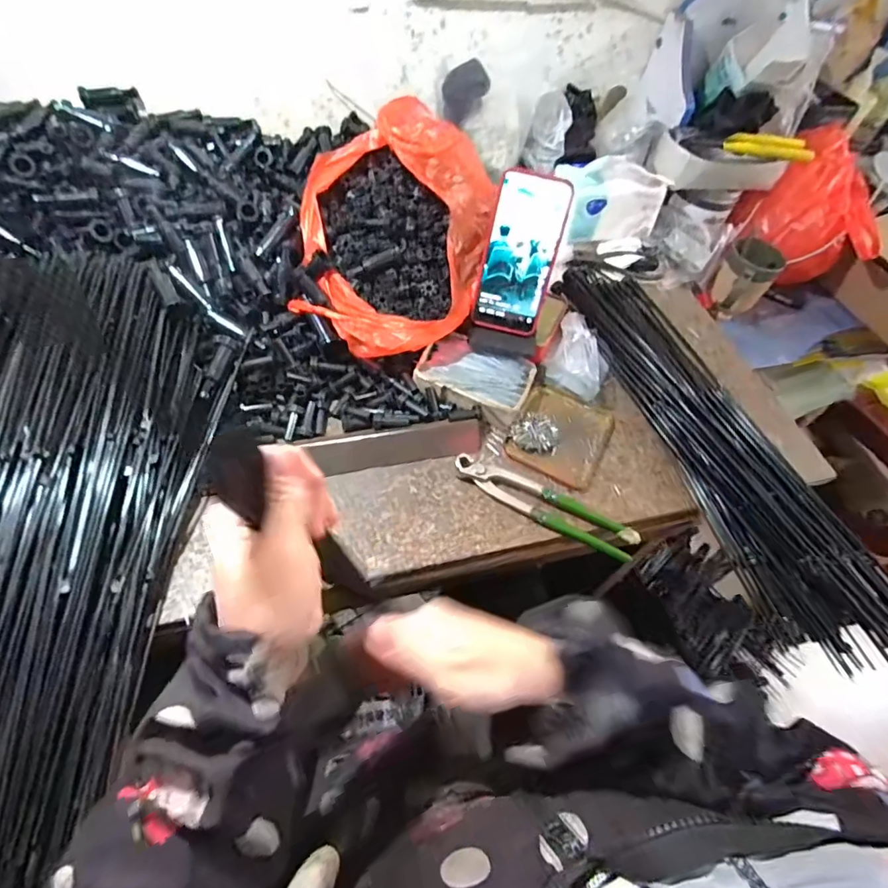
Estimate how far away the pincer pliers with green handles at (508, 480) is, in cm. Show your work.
Opposite edges: (458, 455), (637, 545)
True size across the view ≈ 20.7 cm
Size in the image = sqrt((637 - 458)^2 + (545 - 455)^2) = 200 px
Focal length ≈ 500 px
Depth = focal length * true size / size in the image = 500 * 20.7 / 200 = 51.8 cm
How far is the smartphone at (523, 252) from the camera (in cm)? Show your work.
Opposite edges: (541, 174), (504, 333)
True size across the view ≈ 18.0 cm
Size in the image = sqrt((541 - 504)^2 + (333 - 174)^2) = 163 px
Depth = focal length * true size / size in the image = 500 * 18.0 / 163 = 55.2 cm
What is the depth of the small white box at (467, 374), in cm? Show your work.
Opposite edges: (421, 356), (522, 407)
True size across the view ≈ 13.3 cm
Size in the image = sqrt((522 - 421)^2 + (407 - 356)^2) = 113 px
Depth = focal length * true size / size in the image = 500 * 13.3 / 113 = 58.8 cm
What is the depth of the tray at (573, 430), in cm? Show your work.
Opposite edges: (521, 414), (604, 456)
True size across the view ≈ 10.7 cm
Size in the image = sqrt((604 - 521)^2 + (456 - 414)^2) = 93 px
Depth = focal length * true size / size in the image = 500 * 10.7 / 93 = 57.5 cm
